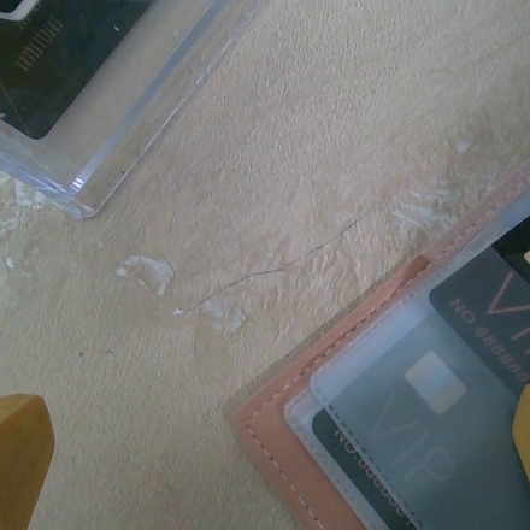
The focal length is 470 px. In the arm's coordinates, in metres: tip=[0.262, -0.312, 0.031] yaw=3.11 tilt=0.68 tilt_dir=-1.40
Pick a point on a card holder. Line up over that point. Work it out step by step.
Card holder: pixel (305, 478)
Spot straight below the gripper: (288, 400)
Gap right in the picture: about 0.005 m
Gap up in the picture: about -0.017 m
Picture right, in the arm's axes = (cos(yaw), sin(yaw)) = (cos(3.11), sin(3.11)) = (-1.000, 0.032)
Picture up, in the arm's axes = (-sin(yaw), cos(yaw)) = (-0.032, -1.000)
Move = gap right * picture right + gap up * picture up = 0.005 * (-1.000, 0.032) + (-0.017) * (-0.032, -1.000) = (-0.004, 0.017) m
Target = tip + move = (0.262, -0.312) + (-0.004, 0.017) = (0.258, -0.295) m
Distance to move = sqrt((-0.004)^2 + 0.017^2) = 0.017 m
Already lined up (within 0.02 m)? 0.017 < 0.02, so yes
